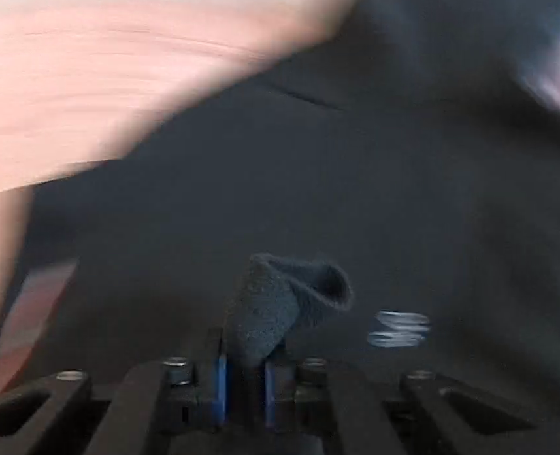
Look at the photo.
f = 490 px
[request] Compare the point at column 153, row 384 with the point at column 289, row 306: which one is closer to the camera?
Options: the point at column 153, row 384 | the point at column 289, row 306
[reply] the point at column 153, row 384
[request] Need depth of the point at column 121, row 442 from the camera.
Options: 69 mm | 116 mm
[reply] 69 mm
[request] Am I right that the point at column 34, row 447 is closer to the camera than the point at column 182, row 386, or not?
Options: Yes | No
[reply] Yes
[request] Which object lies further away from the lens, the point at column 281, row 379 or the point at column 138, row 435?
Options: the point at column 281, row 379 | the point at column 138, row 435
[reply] the point at column 281, row 379
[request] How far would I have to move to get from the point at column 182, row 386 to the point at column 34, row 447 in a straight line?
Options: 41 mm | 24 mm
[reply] 41 mm
